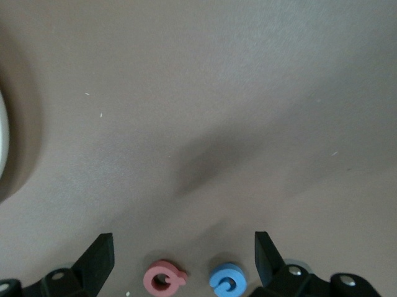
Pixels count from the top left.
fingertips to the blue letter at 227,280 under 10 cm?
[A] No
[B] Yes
B
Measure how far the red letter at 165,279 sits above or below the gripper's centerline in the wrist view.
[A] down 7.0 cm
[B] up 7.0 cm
A
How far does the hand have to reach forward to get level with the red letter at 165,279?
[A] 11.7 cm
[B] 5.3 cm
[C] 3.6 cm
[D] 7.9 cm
B
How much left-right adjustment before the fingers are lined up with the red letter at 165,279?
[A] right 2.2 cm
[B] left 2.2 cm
B
